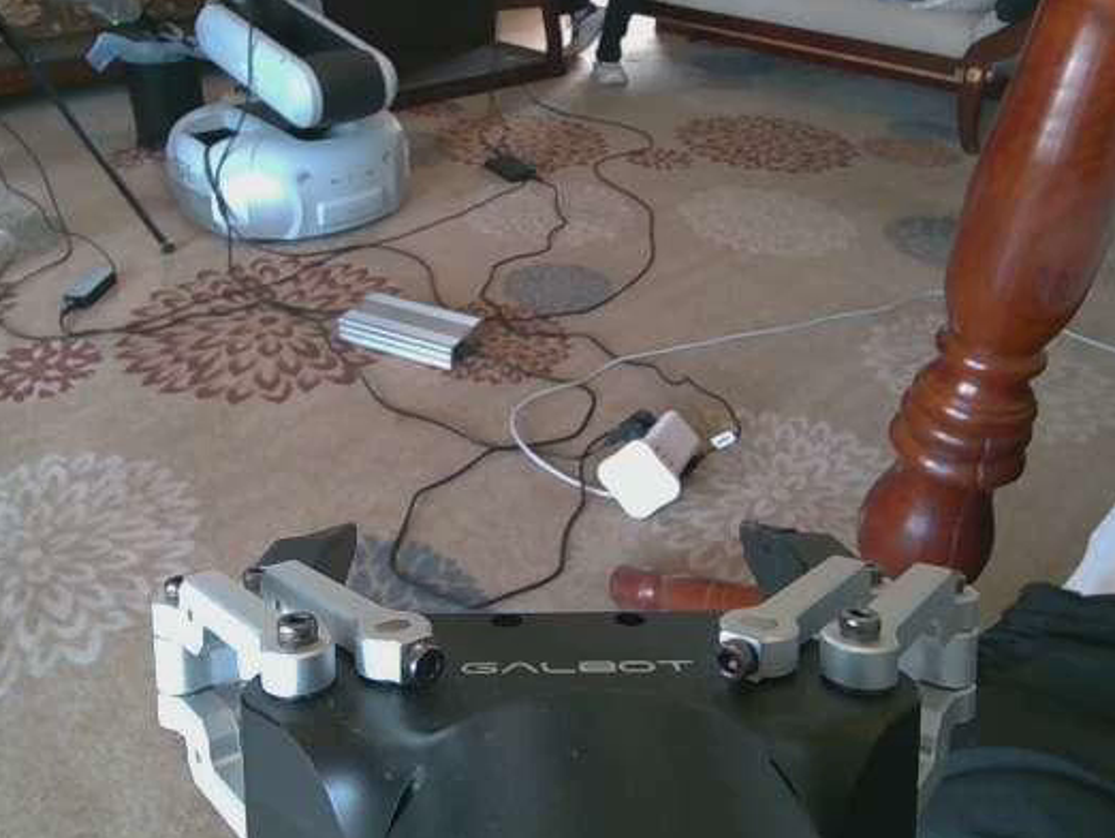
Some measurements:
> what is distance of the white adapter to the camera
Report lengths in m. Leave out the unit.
1.22
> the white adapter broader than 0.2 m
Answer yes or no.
no
